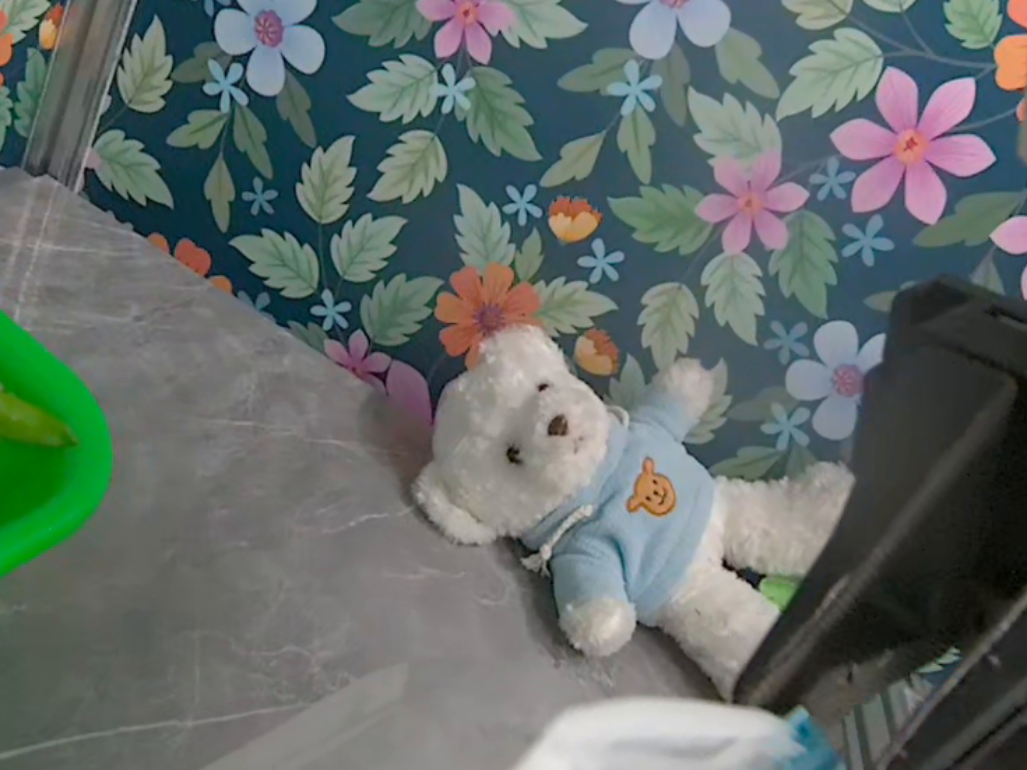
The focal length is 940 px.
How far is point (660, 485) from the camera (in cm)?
62.9
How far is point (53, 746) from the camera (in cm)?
38.3
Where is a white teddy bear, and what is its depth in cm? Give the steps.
Location: (556, 471)
Endpoints: (448, 387), (726, 562)
Size in the image = √((726 − 448)² + (562 − 387)²) = 328 px
Physical size ≈ 22.0 cm
Depth = focal length × physical size / size in the image = 940 × 22.0 / 328 = 63.0 cm
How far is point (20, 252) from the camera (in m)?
0.622
